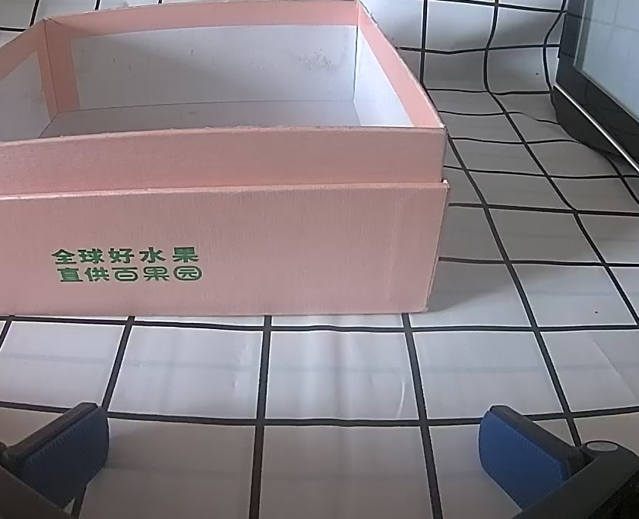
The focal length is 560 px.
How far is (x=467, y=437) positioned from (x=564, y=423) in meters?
0.033

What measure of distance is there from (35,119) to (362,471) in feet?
0.857

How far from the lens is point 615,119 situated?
27.9 cm

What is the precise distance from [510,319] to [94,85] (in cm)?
27.2

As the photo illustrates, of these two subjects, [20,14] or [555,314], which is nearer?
[555,314]

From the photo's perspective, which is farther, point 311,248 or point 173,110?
point 173,110

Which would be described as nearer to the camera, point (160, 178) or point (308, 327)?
point (160, 178)

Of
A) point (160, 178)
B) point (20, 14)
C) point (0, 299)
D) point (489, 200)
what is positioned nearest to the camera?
point (160, 178)

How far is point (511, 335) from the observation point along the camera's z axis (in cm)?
19.1

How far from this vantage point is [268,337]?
187 millimetres

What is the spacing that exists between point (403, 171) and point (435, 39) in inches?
9.45

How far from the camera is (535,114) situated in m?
0.354

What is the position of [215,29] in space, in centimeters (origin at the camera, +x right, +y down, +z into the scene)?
(-6.0, -13.6, 31.4)

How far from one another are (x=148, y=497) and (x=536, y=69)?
36.2 cm

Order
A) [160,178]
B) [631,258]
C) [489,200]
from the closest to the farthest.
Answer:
[160,178], [631,258], [489,200]

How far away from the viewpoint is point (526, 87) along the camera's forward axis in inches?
14.83

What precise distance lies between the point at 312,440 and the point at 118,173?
3.73 inches

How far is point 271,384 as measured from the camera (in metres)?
0.171

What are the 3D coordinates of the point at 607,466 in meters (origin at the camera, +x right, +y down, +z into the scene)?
(0.048, 0.033, 0.081)

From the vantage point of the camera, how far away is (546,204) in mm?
264

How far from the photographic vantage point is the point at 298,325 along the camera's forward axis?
7.56 inches

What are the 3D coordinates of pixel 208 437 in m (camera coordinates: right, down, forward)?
(-0.031, 0.050, 0.155)

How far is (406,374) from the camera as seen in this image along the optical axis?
17.7 centimetres
